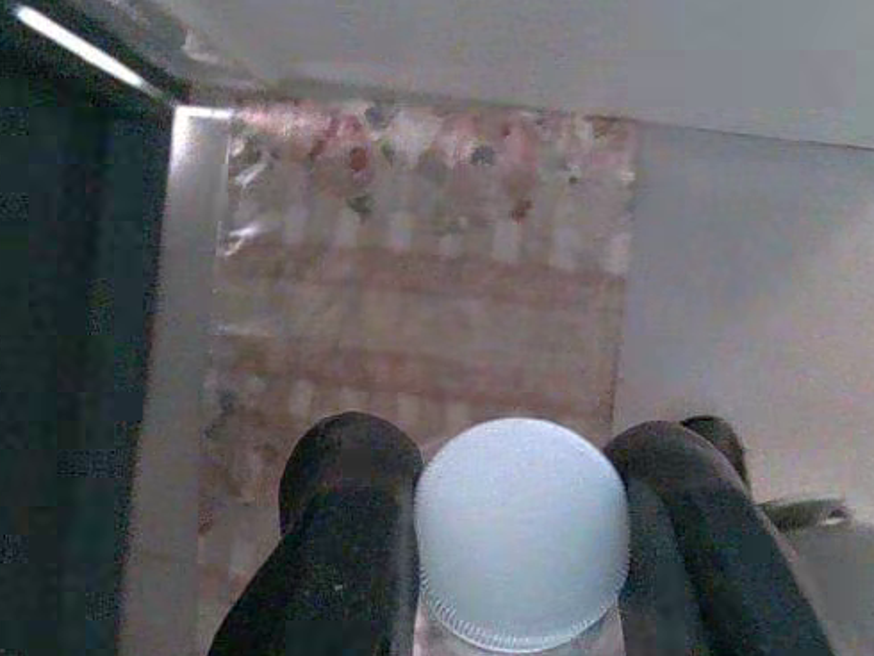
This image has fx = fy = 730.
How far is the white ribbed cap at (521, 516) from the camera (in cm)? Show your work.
Actual size: about 2.8 cm
Opposite edges: (521, 419), (521, 651)
Size in pixels = 651 - 419 = 232 px
Distance from the camera = focal length * actual size / size in pixels = 730 * 2.8 / 232 = 8.8 cm
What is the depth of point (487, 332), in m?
0.668
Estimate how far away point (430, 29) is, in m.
0.509
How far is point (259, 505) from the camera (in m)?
0.728
